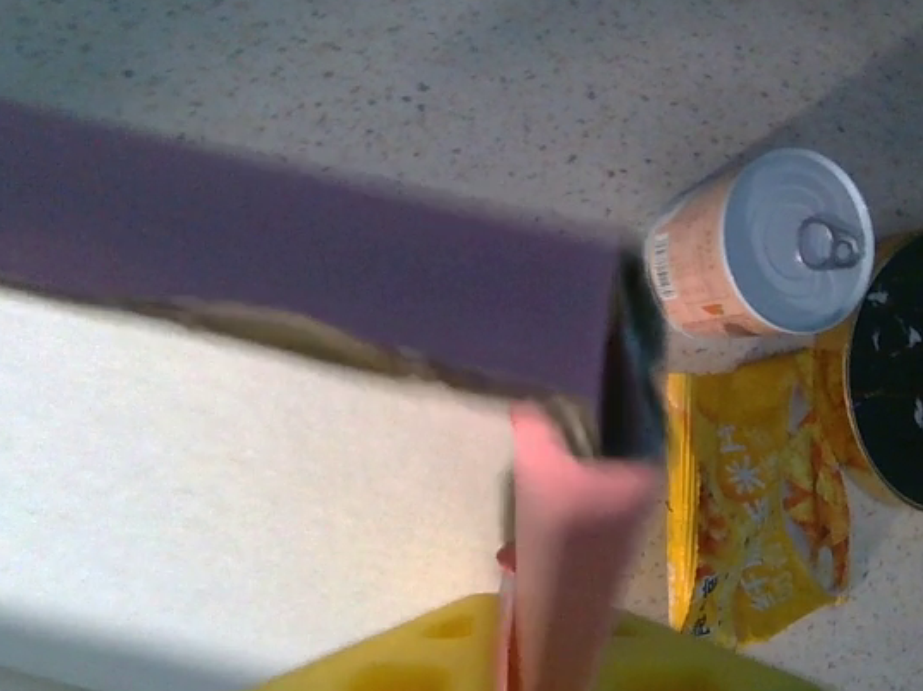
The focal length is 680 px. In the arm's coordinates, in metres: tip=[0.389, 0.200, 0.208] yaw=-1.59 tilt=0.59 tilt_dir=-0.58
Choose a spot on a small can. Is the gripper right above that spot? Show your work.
Small can: at (764, 251)
Spot straight below the gripper: (367, 481)
Offset right in the picture ≈ 0.146 m
Offset up in the picture ≈ 0.090 m
Picture right, in the arm's axes = (cos(yaw), sin(yaw)) = (cos(-1.59), sin(-1.59)) = (-0.019, -1.000)
Picture up, in the arm's axes = (-sin(yaw), cos(yaw)) = (1.000, -0.019)
Move = offset right × picture right + offset up × picture up = 0.146 × (-0.019, -1.000) + 0.090 × (1.000, -0.019) = (0.087, -0.148) m
Target = tip + move = (0.389, 0.200) + (0.087, -0.148) = (0.476, 0.052) m
Length of the move = √(0.087² + (-0.148)²) = 0.172 m
Lined up (within 0.02 m)? 0.172 ≥ 0.02, so no
